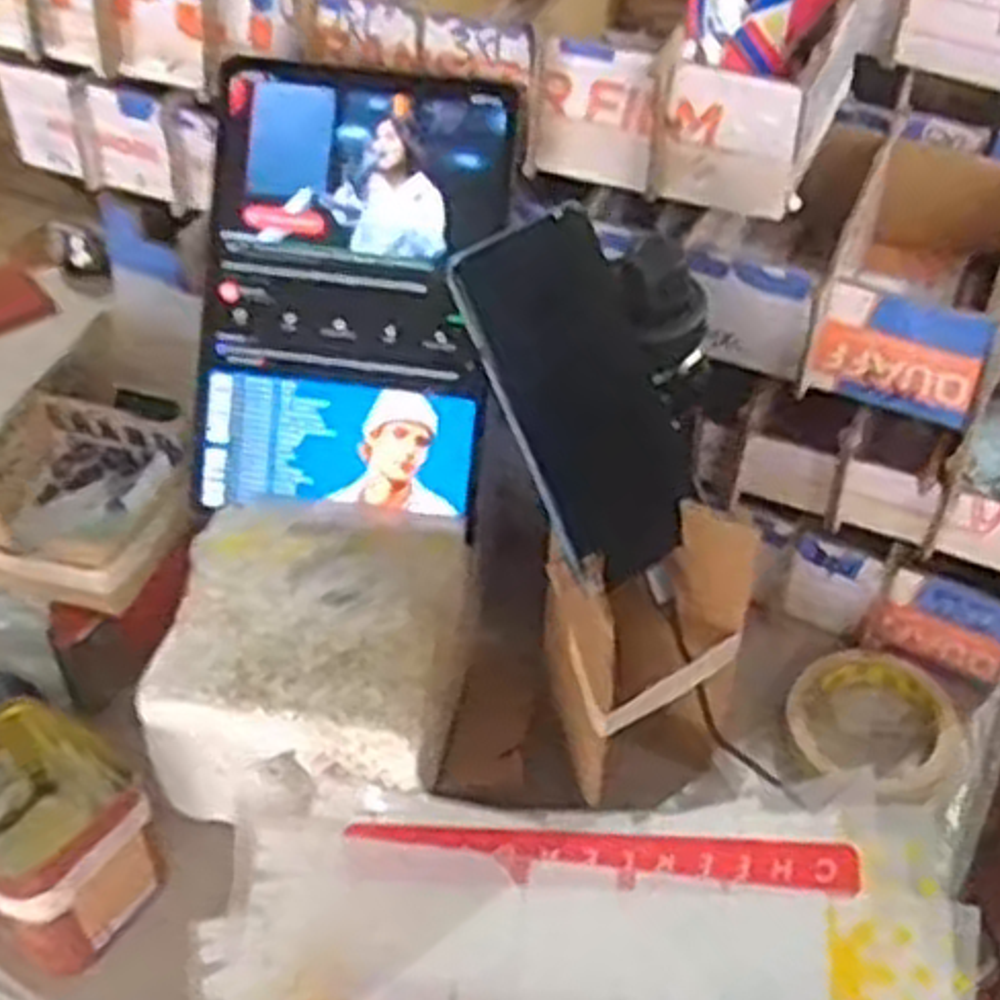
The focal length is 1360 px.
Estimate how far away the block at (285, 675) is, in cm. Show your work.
Opposite edges: (148, 665), (466, 662)
Real size parallel to the image plane ≈ 16.8 cm
Size in the image = √((466 - 148)² + (665 - 662)²) = 318 px
Depth = focal length · real size / size in the image = 1360 · 16.8 / 318 = 71.8 cm
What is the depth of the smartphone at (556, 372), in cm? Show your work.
Opposite edges: (514, 225), (659, 564)
Real size parallel to the image plane ≈ 16.8 cm
Size in the image = √((659 - 514)² + (564 - 225)²) = 369 px
Depth = focal length · real size / size in the image = 1360 · 16.8 / 369 = 61.9 cm
